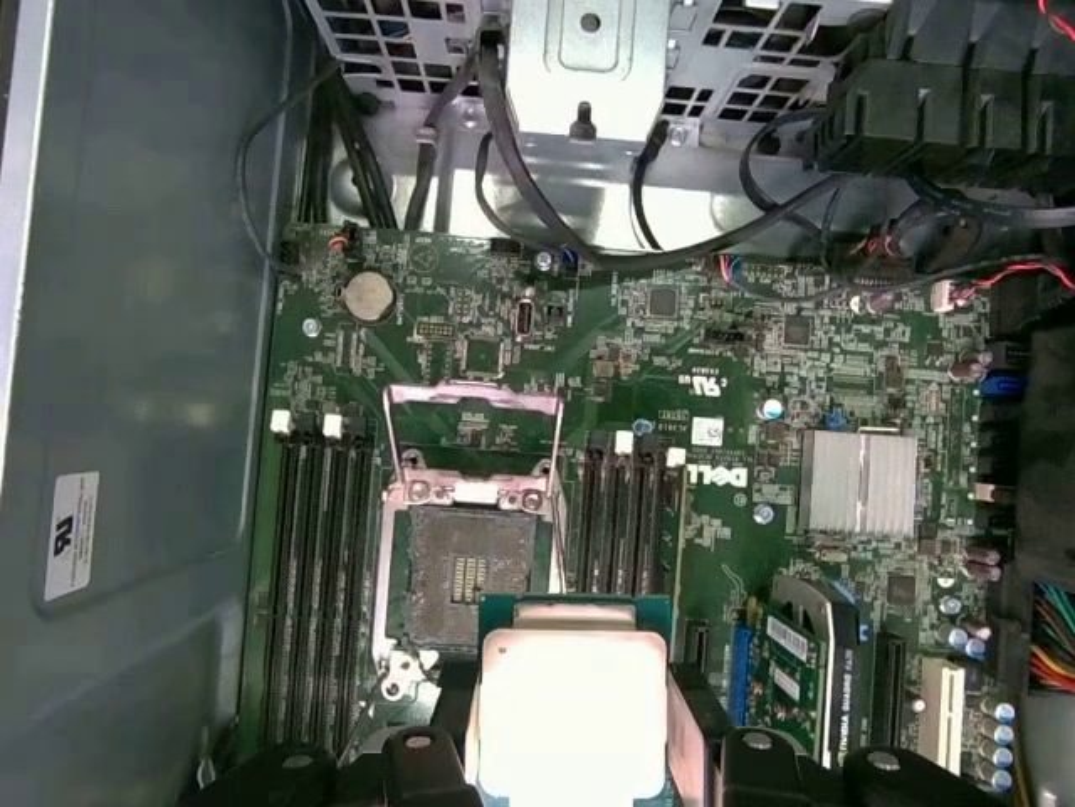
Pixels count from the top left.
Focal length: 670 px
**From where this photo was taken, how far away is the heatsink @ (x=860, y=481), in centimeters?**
It's roughly 27.0 cm from the lens.

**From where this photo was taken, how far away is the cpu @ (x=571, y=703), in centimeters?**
It's roughly 14.9 cm from the lens.

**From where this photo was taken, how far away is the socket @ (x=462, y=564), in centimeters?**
It's roughly 27.4 cm from the lens.

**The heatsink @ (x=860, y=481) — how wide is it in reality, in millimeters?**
46 mm wide.

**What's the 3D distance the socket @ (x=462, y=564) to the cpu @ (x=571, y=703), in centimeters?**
Roughly 13.0 cm in a straight line.

